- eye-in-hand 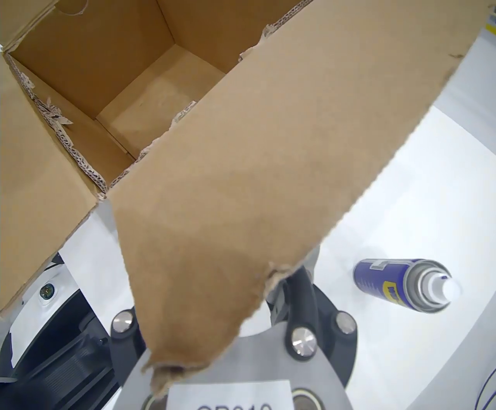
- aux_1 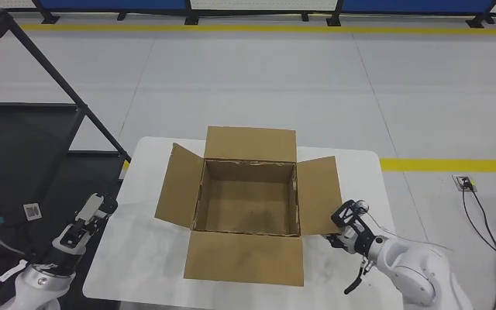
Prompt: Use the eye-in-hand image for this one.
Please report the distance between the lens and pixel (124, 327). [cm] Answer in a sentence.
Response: Seen from the camera, pixel (124, 327) lies at a depth of 7.0 cm.

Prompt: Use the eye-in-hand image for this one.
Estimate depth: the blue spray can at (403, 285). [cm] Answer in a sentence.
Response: Measured from the camera, the blue spray can at (403, 285) is 14.8 cm away.

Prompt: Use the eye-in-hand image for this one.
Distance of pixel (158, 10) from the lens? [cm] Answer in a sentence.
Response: Pixel (158, 10) is at a depth of 29.2 cm.

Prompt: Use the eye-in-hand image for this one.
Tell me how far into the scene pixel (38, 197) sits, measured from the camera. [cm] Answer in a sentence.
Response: The camera is separated from pixel (38, 197) by 11.9 cm.

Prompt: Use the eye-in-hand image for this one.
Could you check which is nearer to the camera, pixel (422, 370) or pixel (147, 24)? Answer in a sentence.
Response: When pixel (422, 370) and pixel (147, 24) are compared by distance to the camera, the closer is pixel (422, 370).

